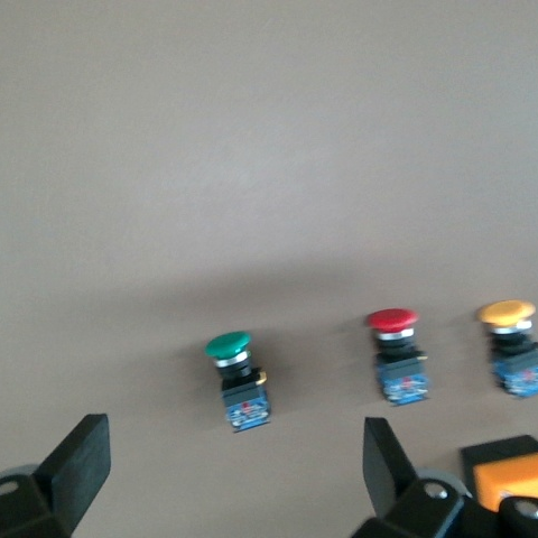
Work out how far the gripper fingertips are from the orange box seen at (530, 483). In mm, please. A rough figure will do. 309 mm.
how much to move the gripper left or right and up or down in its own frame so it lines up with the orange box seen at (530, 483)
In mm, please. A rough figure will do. 224 mm right; 133 mm down.
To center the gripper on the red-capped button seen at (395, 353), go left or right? Right.
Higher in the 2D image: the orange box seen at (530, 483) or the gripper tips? The gripper tips.
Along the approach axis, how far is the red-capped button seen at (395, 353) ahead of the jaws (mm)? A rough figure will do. 204 mm.
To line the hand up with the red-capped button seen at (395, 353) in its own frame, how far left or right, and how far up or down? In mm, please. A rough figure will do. 120 mm right; 35 mm down.
